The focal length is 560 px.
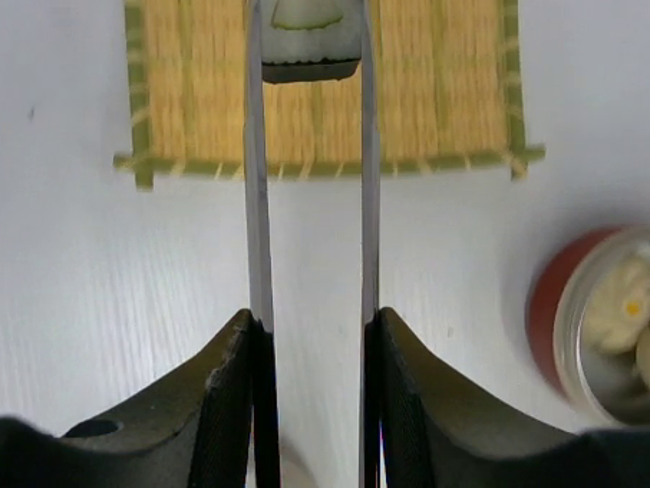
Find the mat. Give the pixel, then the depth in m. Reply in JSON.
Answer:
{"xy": [182, 48], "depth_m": 0.294}

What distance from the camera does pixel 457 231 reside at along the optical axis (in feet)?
1.073

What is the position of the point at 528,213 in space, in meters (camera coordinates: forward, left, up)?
(0.332, -0.120, 0.018)

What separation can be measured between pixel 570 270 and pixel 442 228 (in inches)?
2.83

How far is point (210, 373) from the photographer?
0.098 metres

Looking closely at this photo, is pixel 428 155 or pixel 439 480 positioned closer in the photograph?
pixel 439 480

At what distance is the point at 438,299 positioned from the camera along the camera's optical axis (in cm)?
32.8

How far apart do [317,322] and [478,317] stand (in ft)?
0.313

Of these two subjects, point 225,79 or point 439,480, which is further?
point 225,79

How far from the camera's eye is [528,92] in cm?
32.7

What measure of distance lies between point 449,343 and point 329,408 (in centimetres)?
8.0

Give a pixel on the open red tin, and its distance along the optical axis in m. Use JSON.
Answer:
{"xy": [556, 319], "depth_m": 0.296}

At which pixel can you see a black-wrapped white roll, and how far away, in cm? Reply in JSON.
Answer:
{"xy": [310, 12], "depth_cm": 17.5}

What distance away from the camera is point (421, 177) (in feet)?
1.058

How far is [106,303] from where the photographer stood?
11.99 inches

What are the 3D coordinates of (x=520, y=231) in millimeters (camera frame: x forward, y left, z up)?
(332, -115, 7)

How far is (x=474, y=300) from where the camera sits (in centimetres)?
33.1

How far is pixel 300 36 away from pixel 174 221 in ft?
0.524

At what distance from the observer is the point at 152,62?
290 millimetres

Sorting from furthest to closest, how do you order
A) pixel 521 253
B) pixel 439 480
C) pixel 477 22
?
pixel 521 253 > pixel 477 22 > pixel 439 480
